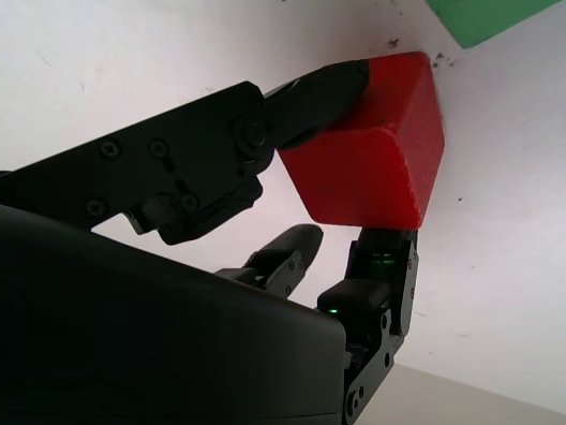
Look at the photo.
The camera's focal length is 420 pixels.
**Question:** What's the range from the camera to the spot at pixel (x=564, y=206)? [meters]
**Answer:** ~0.195 m

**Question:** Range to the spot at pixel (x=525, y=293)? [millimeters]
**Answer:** ~275 mm

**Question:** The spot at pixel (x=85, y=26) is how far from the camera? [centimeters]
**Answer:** ~21.4 cm

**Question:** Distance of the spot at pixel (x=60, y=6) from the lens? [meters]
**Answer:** ~0.209 m

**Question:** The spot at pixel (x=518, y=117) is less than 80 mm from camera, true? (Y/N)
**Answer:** N

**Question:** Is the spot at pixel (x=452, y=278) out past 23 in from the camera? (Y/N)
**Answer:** N

